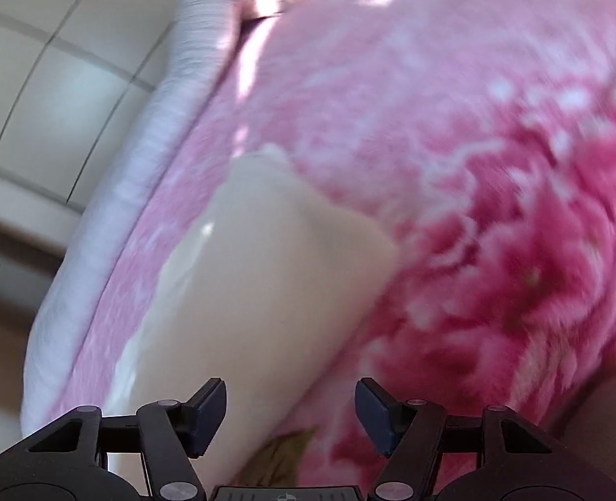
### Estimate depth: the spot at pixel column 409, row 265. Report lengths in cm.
From where the picture was taken, the spot at pixel column 409, row 265 is about 19.2 centimeters away.

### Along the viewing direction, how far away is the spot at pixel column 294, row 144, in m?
From where the picture was taken, the spot at pixel column 294, row 144 is about 0.390 meters away.

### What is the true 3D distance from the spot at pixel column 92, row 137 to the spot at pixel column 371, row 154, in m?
The distance from the spot at pixel column 92, row 137 to the spot at pixel column 371, row 154 is 2.261 meters.

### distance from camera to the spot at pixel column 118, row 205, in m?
In this image, the depth of the spot at pixel column 118, row 205 is roughly 0.803 meters.

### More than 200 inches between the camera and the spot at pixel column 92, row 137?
Nope.

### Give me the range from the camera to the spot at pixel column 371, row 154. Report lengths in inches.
Measured from the camera, the spot at pixel column 371, row 154 is 11.0 inches away.

